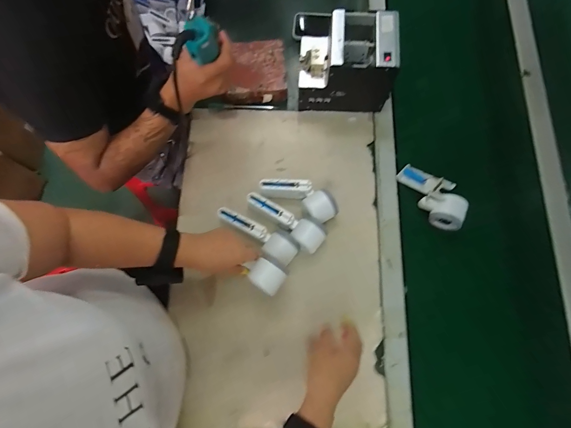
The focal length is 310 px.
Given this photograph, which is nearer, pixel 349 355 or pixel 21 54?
pixel 349 355

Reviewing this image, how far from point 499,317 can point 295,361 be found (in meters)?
0.355

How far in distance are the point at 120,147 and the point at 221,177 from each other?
19.6 cm

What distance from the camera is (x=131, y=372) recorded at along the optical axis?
271mm

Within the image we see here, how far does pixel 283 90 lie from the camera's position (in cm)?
67.5

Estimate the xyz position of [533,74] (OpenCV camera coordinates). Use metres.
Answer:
(0.564, -0.318, 0.704)

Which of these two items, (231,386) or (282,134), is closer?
(231,386)

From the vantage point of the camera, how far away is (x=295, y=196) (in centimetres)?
62.7

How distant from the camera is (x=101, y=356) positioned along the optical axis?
0.827 ft

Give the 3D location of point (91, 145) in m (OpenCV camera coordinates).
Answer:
(-0.340, -0.121, 0.543)

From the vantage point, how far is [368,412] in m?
0.545

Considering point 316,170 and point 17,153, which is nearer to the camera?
point 316,170

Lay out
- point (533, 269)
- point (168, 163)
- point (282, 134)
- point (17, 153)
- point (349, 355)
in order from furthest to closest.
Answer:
point (17, 153) → point (168, 163) → point (282, 134) → point (533, 269) → point (349, 355)

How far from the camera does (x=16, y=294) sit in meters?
0.233

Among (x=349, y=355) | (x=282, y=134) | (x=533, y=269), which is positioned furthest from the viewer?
(x=282, y=134)

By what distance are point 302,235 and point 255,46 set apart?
1.425 ft

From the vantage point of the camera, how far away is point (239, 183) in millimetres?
658

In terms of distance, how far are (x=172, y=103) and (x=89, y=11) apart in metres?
0.210

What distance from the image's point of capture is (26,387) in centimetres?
19.5

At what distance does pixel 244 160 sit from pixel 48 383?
1.699ft

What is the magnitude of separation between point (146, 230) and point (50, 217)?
0.111 metres

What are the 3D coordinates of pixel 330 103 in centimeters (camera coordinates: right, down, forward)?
(9.5, -23.5, 65.5)

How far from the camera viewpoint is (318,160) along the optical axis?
2.190ft
